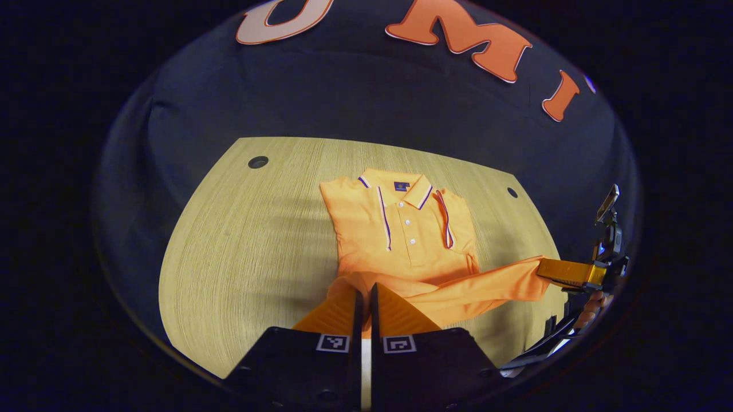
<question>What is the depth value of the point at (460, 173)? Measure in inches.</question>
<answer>21.5 inches</answer>
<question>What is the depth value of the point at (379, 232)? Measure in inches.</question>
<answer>13.1 inches</answer>
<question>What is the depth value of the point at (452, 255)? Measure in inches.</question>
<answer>12.6 inches</answer>
